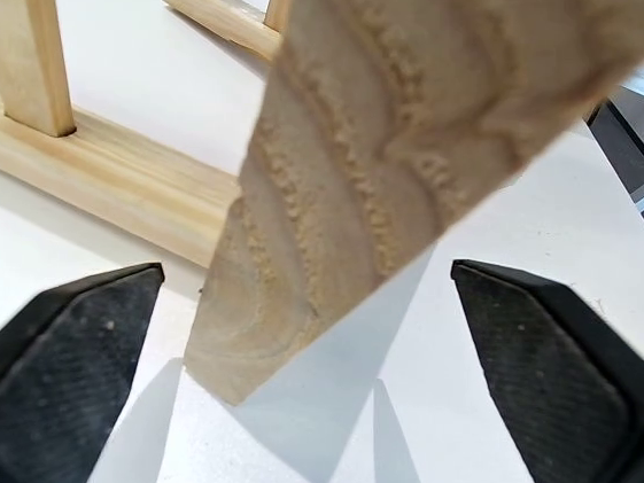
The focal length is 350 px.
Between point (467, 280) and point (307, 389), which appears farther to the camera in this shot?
point (307, 389)

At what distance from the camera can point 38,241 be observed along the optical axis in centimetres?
14.8

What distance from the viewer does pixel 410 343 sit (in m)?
0.159

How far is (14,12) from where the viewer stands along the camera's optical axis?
0.369 feet

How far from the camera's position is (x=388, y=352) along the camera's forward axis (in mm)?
154

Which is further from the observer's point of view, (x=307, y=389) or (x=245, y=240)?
(x=307, y=389)

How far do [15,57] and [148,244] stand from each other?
0.262 feet

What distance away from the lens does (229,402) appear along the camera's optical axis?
12.5 cm

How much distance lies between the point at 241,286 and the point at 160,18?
28.8 cm

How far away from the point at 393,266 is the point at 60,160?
0.138 m

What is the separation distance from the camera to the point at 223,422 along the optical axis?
12.2 cm

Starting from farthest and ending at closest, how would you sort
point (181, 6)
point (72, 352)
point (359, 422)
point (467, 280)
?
point (181, 6) → point (359, 422) → point (467, 280) → point (72, 352)

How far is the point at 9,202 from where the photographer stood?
155mm

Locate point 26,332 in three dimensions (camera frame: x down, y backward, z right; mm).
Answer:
(16, -62, -53)

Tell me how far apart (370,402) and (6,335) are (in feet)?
0.390

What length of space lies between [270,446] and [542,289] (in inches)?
4.04

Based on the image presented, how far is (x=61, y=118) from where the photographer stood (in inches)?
5.55

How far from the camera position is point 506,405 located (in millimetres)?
75

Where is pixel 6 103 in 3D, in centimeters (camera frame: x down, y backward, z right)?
(-5.3, -13.9, -12.3)

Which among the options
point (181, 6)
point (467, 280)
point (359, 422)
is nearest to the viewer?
point (467, 280)

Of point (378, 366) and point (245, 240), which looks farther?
point (378, 366)

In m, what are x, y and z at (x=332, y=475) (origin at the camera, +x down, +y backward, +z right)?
(0.082, -0.118, 0.004)

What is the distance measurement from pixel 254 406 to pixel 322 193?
0.097 meters
